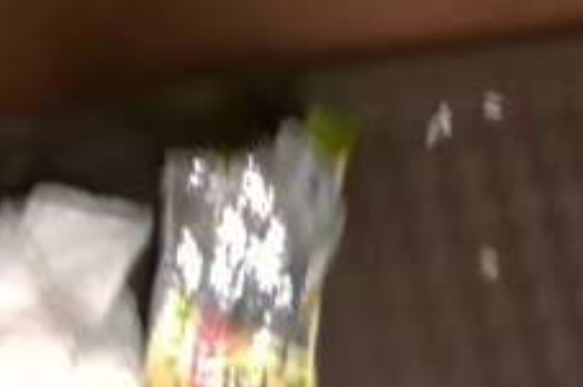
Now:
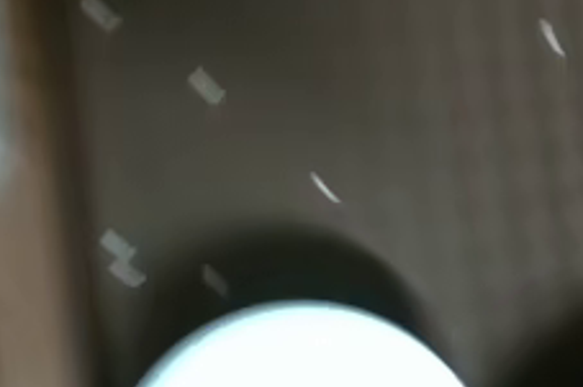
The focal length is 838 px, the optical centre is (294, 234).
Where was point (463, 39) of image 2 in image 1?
[389, 275]
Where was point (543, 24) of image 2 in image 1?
[484, 252]
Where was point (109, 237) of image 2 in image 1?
out of view
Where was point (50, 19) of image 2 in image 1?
out of view
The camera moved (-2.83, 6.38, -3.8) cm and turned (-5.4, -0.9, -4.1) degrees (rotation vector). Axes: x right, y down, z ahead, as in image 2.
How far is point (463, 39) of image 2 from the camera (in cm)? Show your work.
Match in image 1: (389, 275)
Lens distortion: small
Without the rotation = (389, 275) rotated by (5.4, 0.9, 4.1) degrees = (402, 203)
Disparity in y = 203 - 39 = 164 px
Pixels from centre = 203 - 234 = -31 px
Depth = (focal length * move down - pixels from centre * move ahead) / disparity = (838 * 6.38 - (-31) * (-3.8)) / 164 = (5346.44 - 117.8) / 164 = 5228.64 / 164 = 31.9 cm
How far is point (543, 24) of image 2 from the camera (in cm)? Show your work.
Match in image 1: (484, 252)
Lens distortion: small
Without the rotation = (484, 252) rotated by (5.4, 0.9, 4.1) degrees = (499, 187)
Disparity in y = 187 - 24 = 163 px
Pixels from centre = 187 - 234 = -47 px
Depth = (focal length * move down - pixels from centre * move ahead) / disparity = (838 * 6.38 - (-47) * (-3.8)) / 163 = (5346.44 - 178.6) / 163 = 5167.84 / 163 = 31.7 cm
